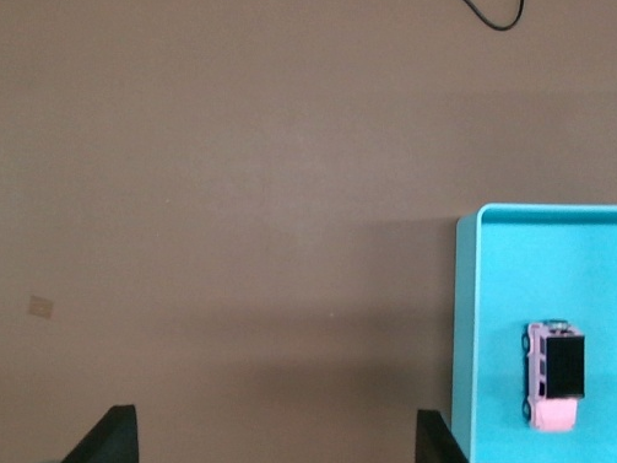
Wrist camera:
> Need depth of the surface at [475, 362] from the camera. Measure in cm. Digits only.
43.8
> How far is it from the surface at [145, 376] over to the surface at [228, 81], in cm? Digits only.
36.3
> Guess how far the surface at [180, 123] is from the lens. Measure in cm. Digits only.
56.1
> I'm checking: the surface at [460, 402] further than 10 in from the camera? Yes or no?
Yes.
